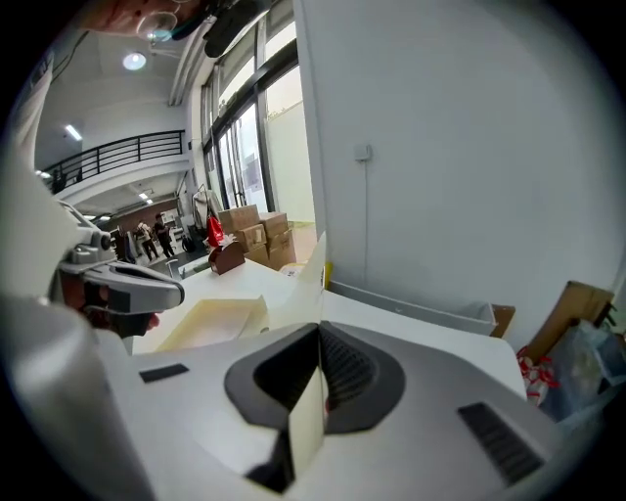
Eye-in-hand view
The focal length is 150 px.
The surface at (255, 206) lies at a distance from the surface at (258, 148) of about 101 cm.
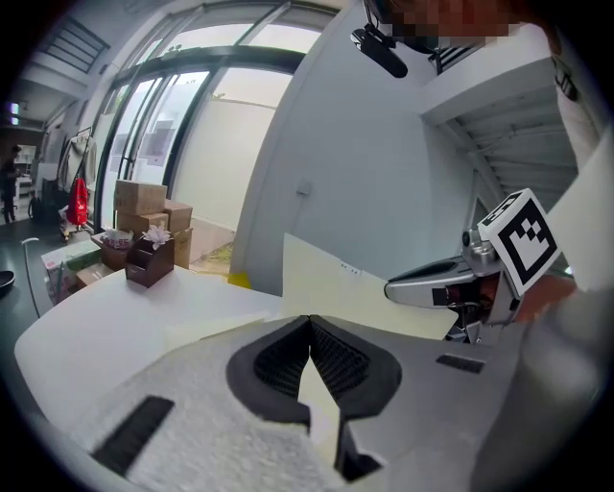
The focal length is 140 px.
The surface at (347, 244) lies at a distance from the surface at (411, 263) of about 72 cm.
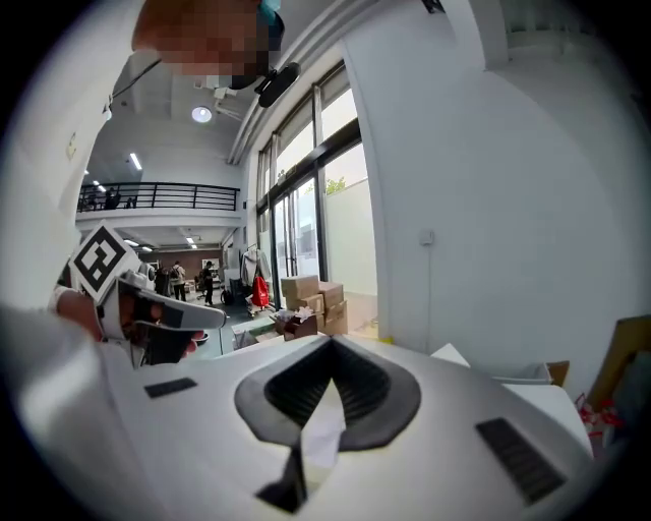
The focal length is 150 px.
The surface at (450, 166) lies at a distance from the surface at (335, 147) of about 149 cm.
